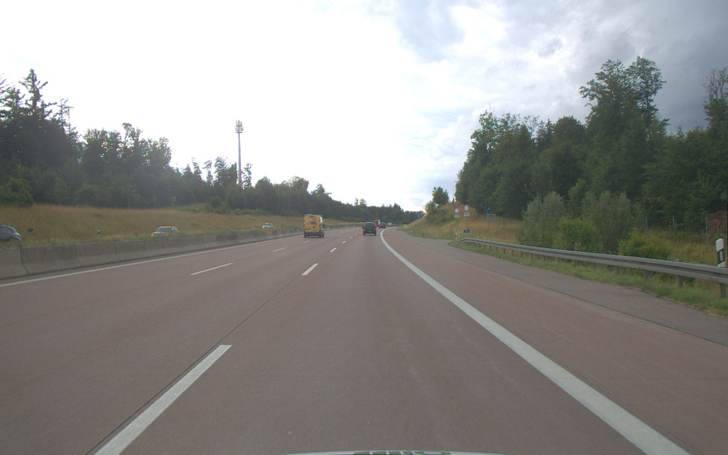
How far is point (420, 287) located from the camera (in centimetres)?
1577

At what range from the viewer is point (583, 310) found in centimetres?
1163

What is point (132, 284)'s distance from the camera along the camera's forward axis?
16.0 metres

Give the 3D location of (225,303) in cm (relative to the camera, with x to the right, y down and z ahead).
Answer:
(-290, 153, 1229)

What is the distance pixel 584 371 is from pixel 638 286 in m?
10.4

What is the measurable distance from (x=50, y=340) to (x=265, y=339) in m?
2.84

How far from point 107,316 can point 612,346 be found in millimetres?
8000

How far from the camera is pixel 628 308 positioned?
1199 cm

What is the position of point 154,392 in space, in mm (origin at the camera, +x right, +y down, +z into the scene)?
(-1964, 1468, 5587)

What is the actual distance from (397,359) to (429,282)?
1028 cm

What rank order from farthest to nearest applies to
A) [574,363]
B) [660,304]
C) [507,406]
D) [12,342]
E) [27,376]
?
1. [660,304]
2. [12,342]
3. [574,363]
4. [27,376]
5. [507,406]

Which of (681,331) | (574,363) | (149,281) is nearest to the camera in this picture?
(574,363)

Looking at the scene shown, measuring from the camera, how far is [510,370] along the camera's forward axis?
6.74m

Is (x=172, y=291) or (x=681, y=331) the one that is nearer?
(x=681, y=331)

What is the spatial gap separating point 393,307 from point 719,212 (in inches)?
1923

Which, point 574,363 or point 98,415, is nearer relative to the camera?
point 98,415

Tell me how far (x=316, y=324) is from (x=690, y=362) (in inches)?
209

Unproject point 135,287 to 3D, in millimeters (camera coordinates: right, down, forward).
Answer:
(-5916, 1519, 15432)

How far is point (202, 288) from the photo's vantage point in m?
15.2

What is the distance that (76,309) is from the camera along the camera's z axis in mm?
11317

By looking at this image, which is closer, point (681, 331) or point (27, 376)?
point (27, 376)

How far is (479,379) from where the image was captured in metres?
6.23

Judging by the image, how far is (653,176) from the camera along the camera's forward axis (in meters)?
59.4
